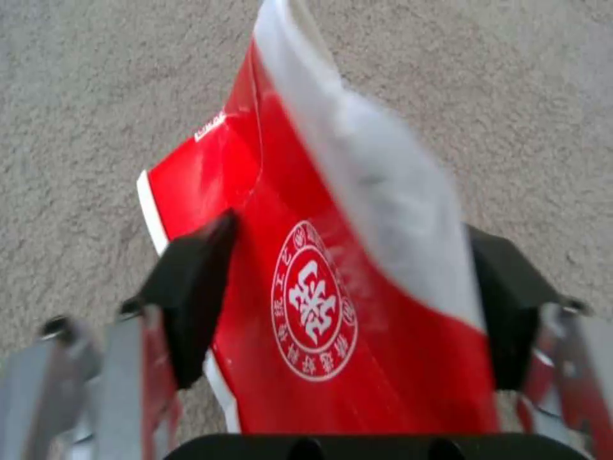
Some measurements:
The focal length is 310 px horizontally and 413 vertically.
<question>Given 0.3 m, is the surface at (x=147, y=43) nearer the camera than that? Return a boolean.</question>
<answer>true</answer>
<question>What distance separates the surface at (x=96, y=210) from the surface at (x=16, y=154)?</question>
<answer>0.05 m</answer>
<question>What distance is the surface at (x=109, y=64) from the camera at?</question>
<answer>0.18 m</answer>
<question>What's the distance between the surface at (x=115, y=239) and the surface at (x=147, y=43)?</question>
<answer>0.10 m</answer>
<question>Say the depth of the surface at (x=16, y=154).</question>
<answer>0.17 m</answer>
